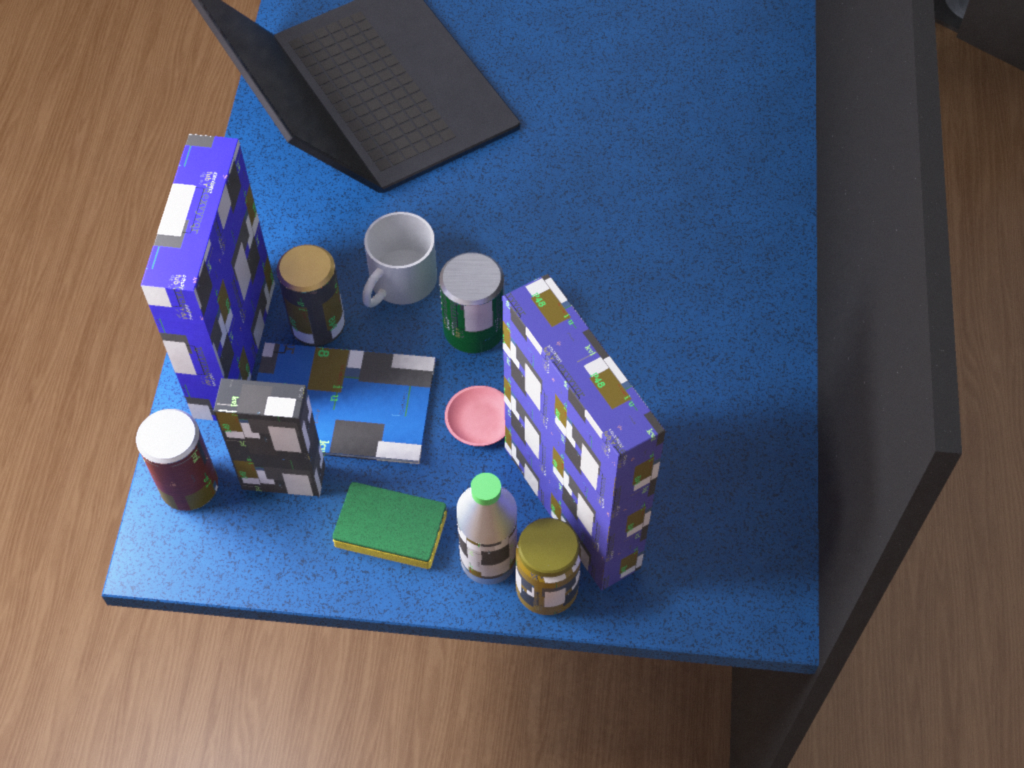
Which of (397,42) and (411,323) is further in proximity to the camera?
(397,42)

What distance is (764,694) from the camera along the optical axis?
6.300ft

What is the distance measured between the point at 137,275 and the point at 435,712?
103.2cm

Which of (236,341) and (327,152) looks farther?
(327,152)

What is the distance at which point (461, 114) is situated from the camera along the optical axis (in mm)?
1898

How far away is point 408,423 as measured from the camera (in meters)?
1.66

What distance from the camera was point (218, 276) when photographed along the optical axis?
1523 mm

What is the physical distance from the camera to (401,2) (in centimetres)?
200.3

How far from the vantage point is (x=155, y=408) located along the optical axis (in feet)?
5.53

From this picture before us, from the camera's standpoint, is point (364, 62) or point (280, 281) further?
point (364, 62)

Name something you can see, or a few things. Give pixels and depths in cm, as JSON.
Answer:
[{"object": "can", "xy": [177, 459], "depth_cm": 151.5}, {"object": "laptop", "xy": [367, 87], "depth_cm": 192.1}]

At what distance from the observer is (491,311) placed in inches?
65.05

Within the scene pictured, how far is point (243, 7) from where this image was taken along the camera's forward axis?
121.69 inches

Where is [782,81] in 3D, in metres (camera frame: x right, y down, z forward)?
(0.363, -0.406, 1.941)

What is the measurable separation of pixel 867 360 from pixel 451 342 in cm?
52.4

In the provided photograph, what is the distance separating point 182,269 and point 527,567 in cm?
46.0

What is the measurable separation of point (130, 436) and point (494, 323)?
110.4 centimetres

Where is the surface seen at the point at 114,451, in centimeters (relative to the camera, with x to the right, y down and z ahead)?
(-69.8, 11.9, 253.8)
